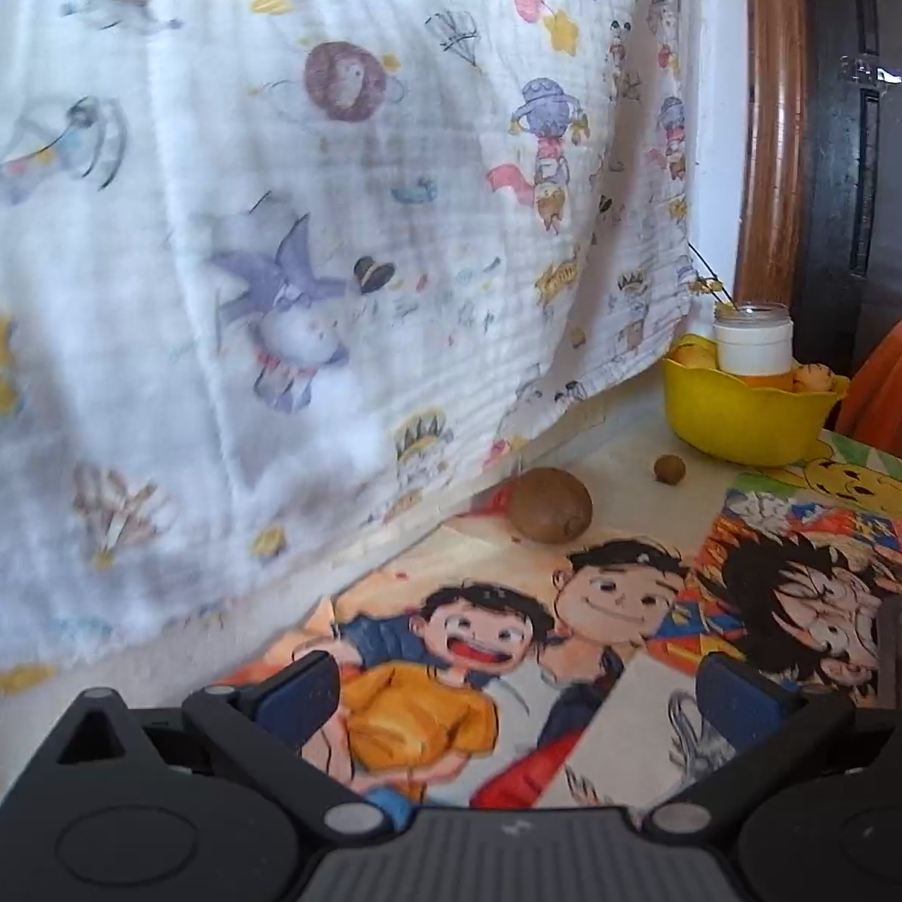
Which half of the photo would a careless crop have to discard to lose the wooden post located at (x=770, y=149), left or right? Answer in JSON. -> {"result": "right"}
If I nudge the brown kiwi located at (x=551, y=505) closer to the white-capped jar located at (x=751, y=345), which way does it travel in the photo, left or right? Answer in JSON. -> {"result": "right"}
Suppose the image is rotated 180 degrees. Which of the small brown nut located at (x=668, y=469) or the wooden post located at (x=770, y=149) would end up nearer the top edge? Answer in JSON. -> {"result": "the small brown nut"}
